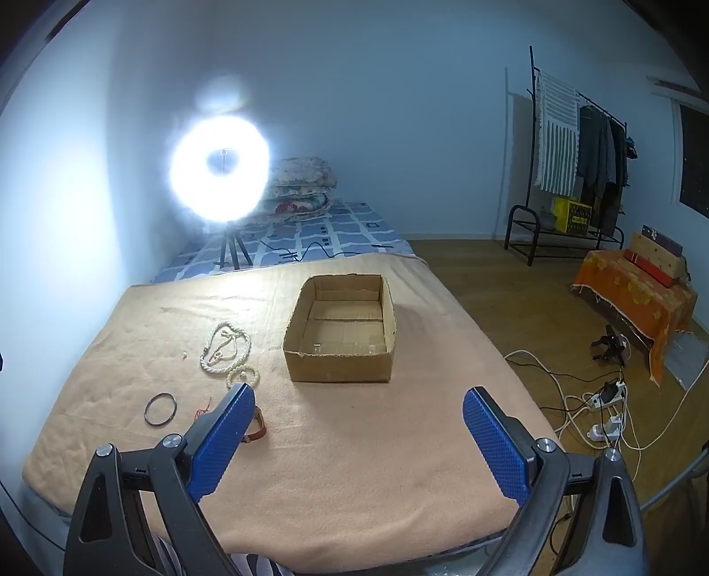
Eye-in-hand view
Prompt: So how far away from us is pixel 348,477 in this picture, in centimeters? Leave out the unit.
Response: 28.8

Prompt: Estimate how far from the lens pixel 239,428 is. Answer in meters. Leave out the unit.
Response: 0.090

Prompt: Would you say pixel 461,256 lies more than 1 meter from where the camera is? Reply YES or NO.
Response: YES

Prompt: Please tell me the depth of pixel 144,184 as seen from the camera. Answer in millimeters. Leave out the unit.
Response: 739

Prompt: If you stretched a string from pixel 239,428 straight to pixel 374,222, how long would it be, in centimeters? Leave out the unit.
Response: 129.9

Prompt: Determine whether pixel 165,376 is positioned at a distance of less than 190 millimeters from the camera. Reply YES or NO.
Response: NO

